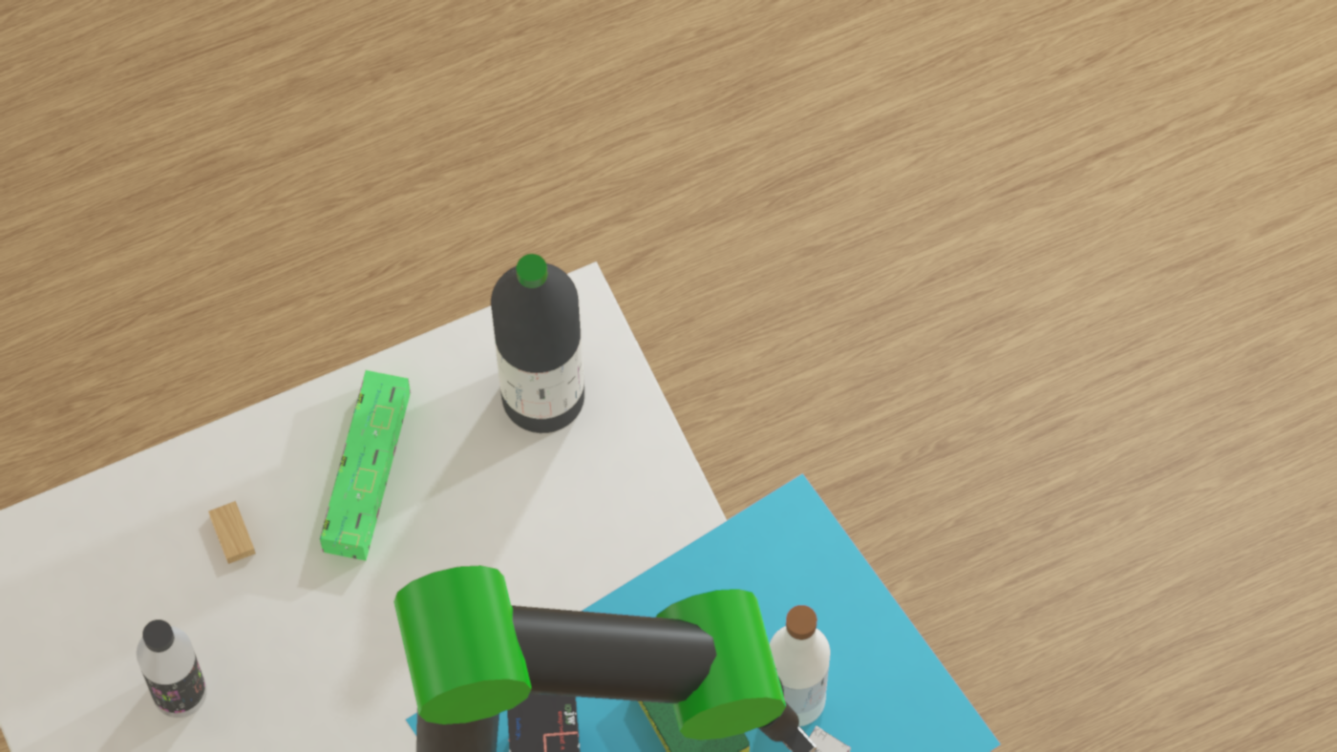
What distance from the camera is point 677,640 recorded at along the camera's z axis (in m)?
3.130

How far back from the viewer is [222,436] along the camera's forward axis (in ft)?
12.983

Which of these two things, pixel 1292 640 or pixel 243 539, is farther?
pixel 1292 640

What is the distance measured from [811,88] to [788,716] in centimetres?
169.7

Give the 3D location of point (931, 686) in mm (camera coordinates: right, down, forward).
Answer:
(267, 315, 3840)

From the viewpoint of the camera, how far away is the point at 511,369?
12.559 ft

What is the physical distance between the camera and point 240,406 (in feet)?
15.405

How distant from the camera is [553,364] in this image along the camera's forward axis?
3.802m

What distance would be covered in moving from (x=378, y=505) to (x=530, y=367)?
238mm

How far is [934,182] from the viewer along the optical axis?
4.815m

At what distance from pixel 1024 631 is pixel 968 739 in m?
0.765

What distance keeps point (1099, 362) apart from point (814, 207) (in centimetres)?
41.3

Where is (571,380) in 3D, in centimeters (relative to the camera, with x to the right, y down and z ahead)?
(-9.9, 0.4, 386.7)

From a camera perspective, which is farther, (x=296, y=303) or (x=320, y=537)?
(x=296, y=303)

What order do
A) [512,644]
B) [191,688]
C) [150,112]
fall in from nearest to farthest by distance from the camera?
[512,644] < [191,688] < [150,112]

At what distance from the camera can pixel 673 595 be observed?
388.2cm

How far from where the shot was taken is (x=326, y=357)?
4.722 m
